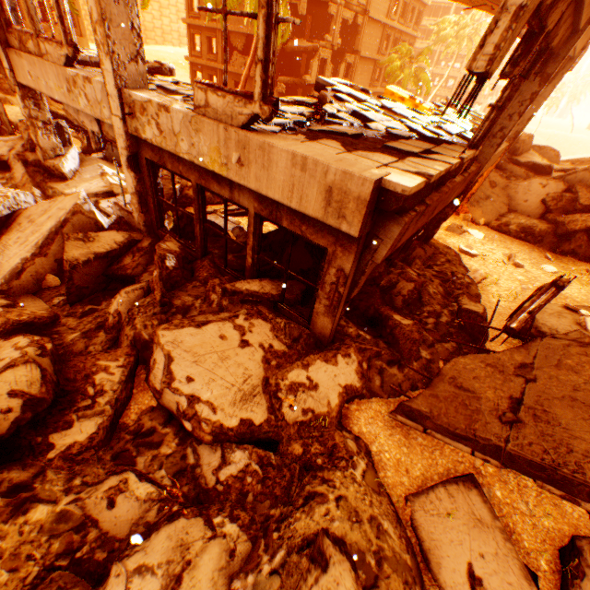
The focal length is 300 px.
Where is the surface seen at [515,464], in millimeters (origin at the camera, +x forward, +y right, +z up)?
(3125, 2339, -1792)

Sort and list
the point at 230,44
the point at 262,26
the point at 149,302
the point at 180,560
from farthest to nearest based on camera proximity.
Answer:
the point at 230,44, the point at 149,302, the point at 262,26, the point at 180,560

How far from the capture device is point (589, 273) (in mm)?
9664

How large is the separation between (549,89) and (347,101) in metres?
6.69

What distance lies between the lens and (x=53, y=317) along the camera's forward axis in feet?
16.1

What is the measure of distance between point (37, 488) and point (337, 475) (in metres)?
3.09

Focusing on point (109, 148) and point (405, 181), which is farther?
point (109, 148)

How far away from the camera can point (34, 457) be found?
3.21 meters

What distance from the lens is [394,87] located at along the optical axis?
12070mm

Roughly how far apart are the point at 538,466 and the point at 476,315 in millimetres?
3235

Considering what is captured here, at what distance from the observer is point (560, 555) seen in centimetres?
336

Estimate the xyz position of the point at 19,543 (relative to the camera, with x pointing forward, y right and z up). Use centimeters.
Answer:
(253, -236, -213)

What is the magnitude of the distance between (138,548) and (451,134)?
35.8ft

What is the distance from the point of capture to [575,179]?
10969 mm

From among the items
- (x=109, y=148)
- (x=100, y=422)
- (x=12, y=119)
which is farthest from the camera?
(x=12, y=119)

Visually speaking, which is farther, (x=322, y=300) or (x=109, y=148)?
(x=109, y=148)

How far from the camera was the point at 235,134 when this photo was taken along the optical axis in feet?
12.8

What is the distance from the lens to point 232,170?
422 centimetres

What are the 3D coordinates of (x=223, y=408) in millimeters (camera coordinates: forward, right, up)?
(3707, -898, -1431)

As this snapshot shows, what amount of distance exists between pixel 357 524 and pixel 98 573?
2.54 m

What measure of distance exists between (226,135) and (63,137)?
8.56 m

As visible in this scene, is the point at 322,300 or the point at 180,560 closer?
the point at 180,560

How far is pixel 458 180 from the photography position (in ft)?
17.4
